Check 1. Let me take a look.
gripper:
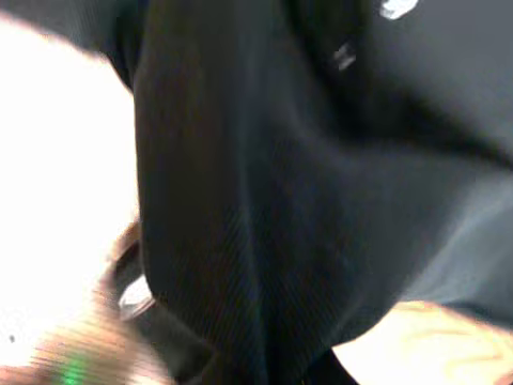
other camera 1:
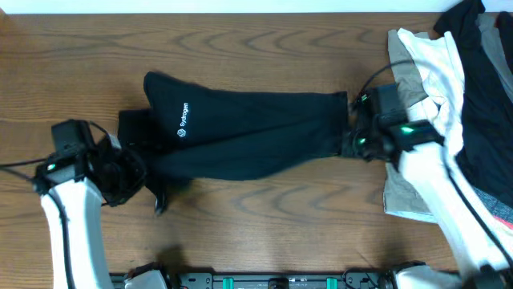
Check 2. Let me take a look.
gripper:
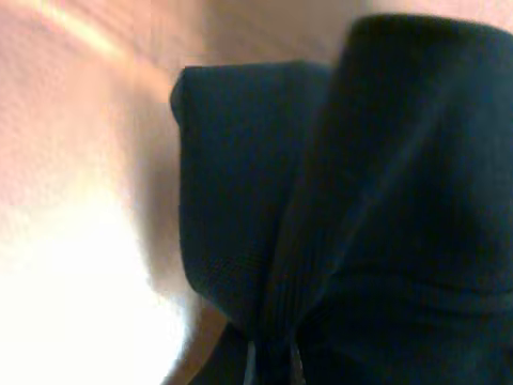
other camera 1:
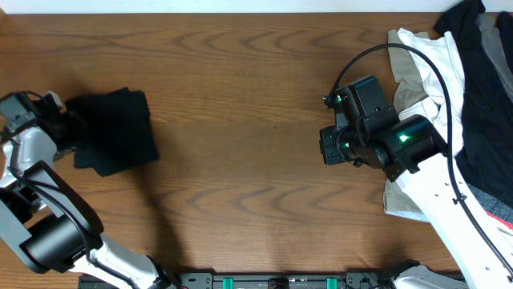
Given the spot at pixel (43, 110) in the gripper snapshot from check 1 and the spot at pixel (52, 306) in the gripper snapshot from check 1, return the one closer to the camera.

The spot at pixel (43, 110) in the gripper snapshot from check 1 is closer to the camera.

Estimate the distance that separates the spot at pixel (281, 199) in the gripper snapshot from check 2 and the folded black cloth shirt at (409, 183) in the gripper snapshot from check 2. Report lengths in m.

About 0.061 meters, straight-line.

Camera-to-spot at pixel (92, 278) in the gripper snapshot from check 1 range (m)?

That's 0.212 meters.

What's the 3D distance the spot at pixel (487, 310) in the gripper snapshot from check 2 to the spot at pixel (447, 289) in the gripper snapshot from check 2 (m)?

Close to 0.025 meters.

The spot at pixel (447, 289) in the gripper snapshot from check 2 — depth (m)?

The depth is 0.152 meters.

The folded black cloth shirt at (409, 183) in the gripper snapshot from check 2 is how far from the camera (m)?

That's 0.149 meters.

